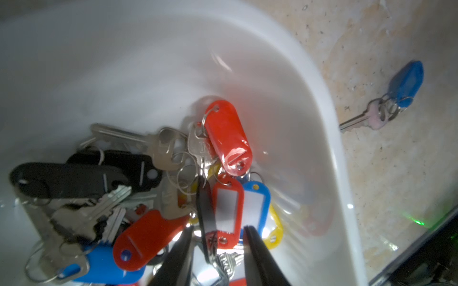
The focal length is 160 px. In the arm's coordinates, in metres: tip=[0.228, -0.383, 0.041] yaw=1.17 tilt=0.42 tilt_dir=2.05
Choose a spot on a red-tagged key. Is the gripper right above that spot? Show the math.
Red-tagged key: pixel (223, 125)
Where the gripper would land: (219, 222)
Gap right in the image ≈ 0.002 m
Gap up in the image ≈ 0.059 m
Image right, in the arm's axes = (cos(yaw), sin(yaw)) = (cos(1.17), sin(1.17)) = (0.390, 0.921)
Image up, in the arm's axes = (-sin(yaw), cos(yaw)) = (-0.921, 0.390)
Move = gap right × image right + gap up × image up = 0.002 × (0.390, 0.921) + 0.059 × (-0.921, 0.390) = (-0.054, 0.025) m
Target = tip + move = (0.228, -0.383) + (-0.054, 0.025) = (0.174, -0.358) m
Length of the move = √((-0.054)² + 0.025²) = 0.060 m
Lined up (within 0.02 m)? 0.060 ≥ 0.02, so no
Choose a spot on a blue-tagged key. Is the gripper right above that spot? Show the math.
Blue-tagged key: pixel (406, 82)
Where the gripper would land: (219, 222)
Gap right in the image ≈ 0.176 m
Gap up in the image ≈ 0.092 m
Image right, in the arm's axes = (cos(yaw), sin(yaw)) = (cos(1.17), sin(1.17)) = (0.390, 0.921)
Image up, in the arm's axes = (-sin(yaw), cos(yaw)) = (-0.921, 0.390)
Move = gap right × image right + gap up × image up = 0.176 × (0.390, 0.921) + 0.092 × (-0.921, 0.390) = (-0.016, 0.198) m
Target = tip + move = (0.228, -0.383) + (-0.016, 0.198) = (0.212, -0.185) m
Length of the move = √((-0.016)² + 0.198²) = 0.199 m
Lined up (within 0.02 m)? 0.199 ≥ 0.02, so no
